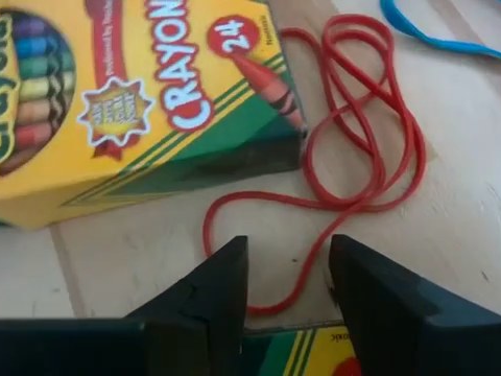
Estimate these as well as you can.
For the tool tip to get to the crayon box located at (115, 99), move it 5.3 cm left, 4.7 cm up and 0.4 cm forward.
